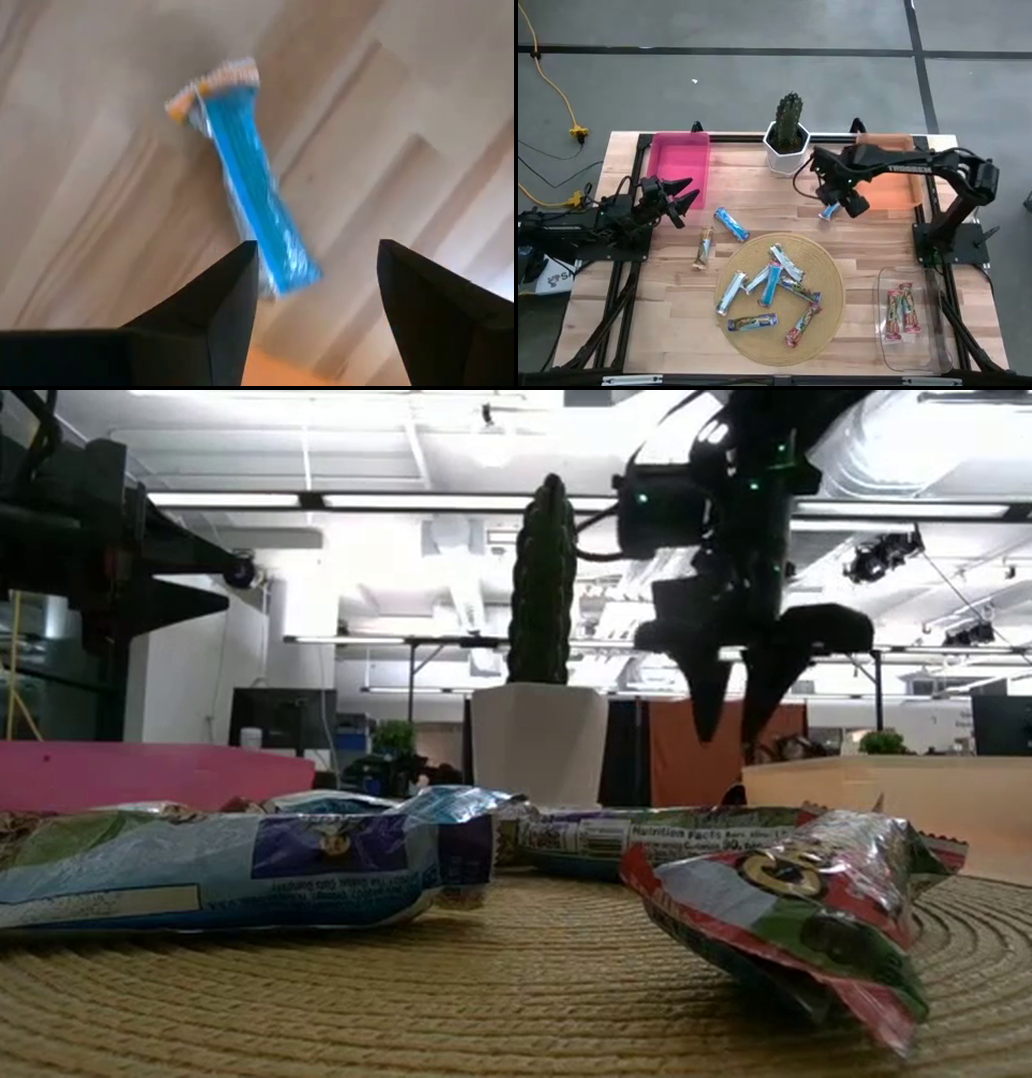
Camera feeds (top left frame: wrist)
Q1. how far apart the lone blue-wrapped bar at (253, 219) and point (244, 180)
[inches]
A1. It comes to 0.7 in.

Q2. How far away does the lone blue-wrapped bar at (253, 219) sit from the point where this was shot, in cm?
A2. Roughly 15.9 cm from the viewpoint.

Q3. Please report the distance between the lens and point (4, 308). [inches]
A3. The depth is 7.1 in.

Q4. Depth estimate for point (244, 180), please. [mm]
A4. 155 mm from the camera.

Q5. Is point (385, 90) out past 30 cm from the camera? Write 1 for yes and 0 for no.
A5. 0

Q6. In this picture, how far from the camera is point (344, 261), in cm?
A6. Maybe 19.5 cm.

